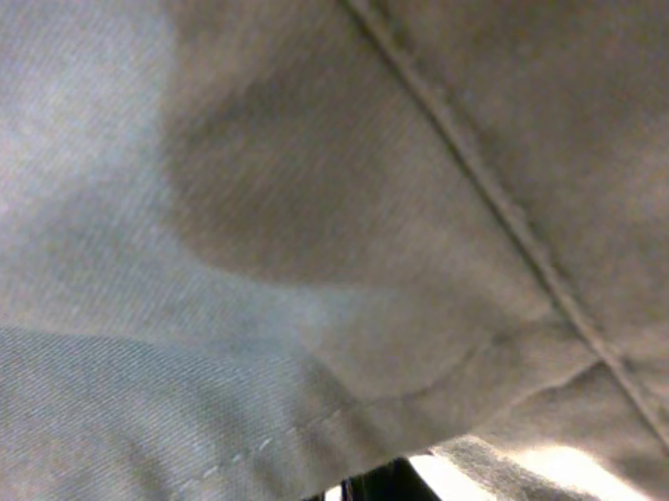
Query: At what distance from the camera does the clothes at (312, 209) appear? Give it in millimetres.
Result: 68 mm
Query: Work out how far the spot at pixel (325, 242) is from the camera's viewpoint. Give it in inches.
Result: 2.8 in
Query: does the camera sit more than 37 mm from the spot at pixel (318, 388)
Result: yes
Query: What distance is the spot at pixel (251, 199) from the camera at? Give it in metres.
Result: 0.067 m
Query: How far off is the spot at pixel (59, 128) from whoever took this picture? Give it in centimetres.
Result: 6.3 cm
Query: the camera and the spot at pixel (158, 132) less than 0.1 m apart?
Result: yes
